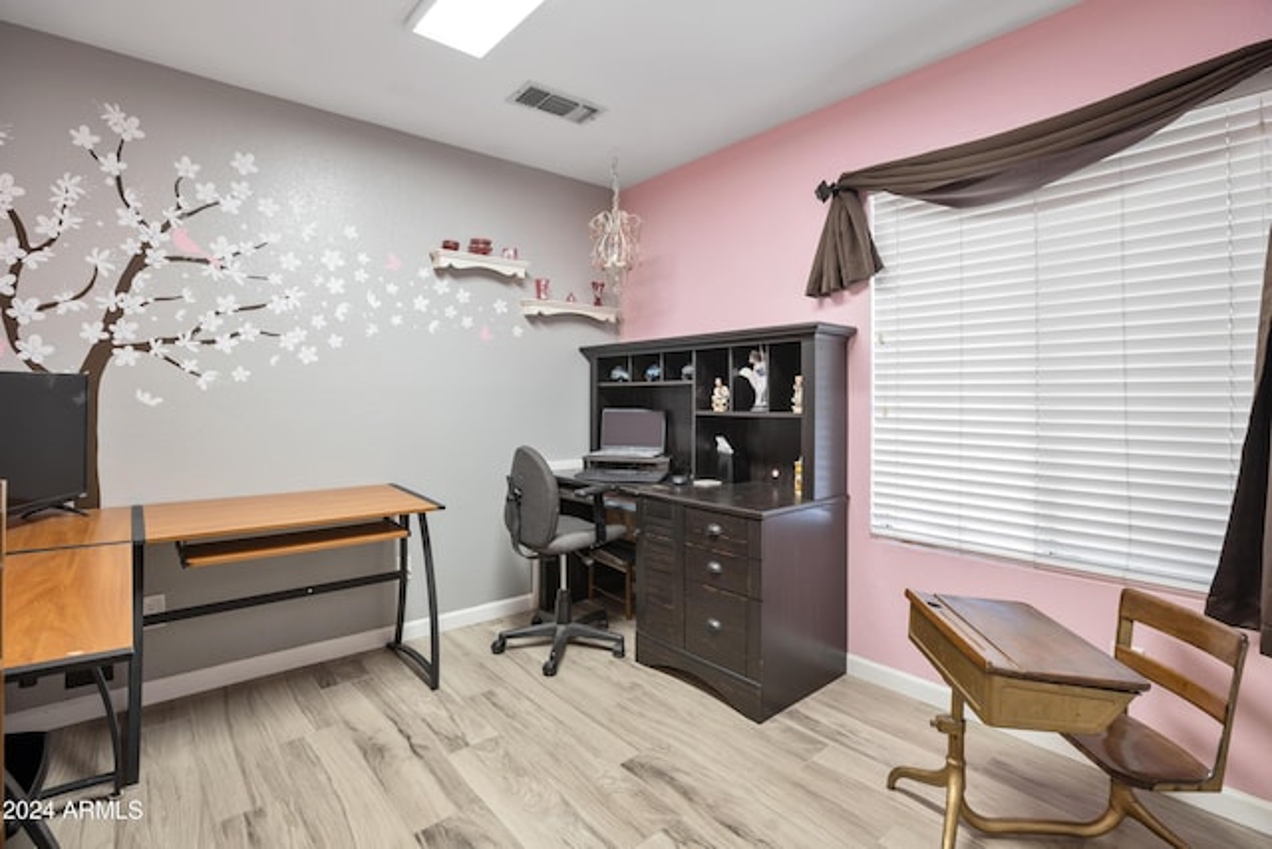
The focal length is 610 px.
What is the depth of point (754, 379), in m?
3.13
